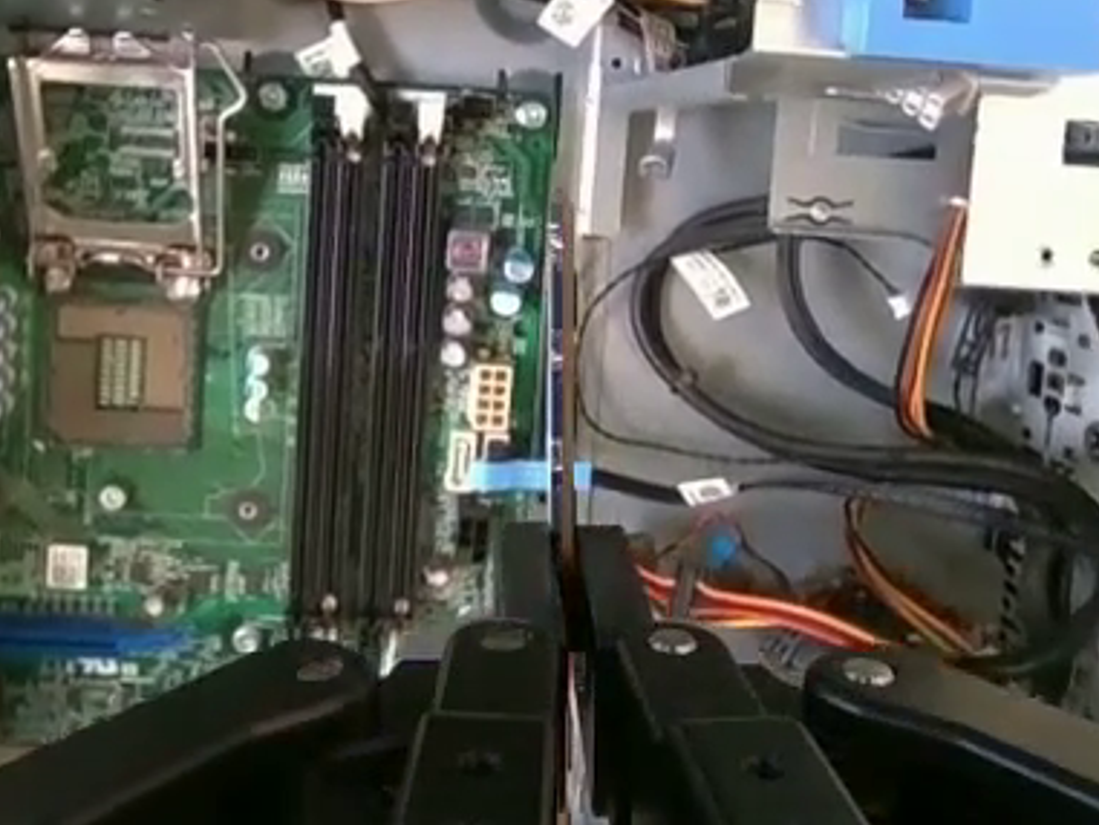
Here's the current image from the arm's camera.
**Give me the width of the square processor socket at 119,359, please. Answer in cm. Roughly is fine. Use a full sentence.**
The real width of the square processor socket at 119,359 is roughly 4 cm.

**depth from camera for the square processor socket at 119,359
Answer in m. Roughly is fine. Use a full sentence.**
The z-distance from the camera to the square processor socket at 119,359 is 0.32 m.

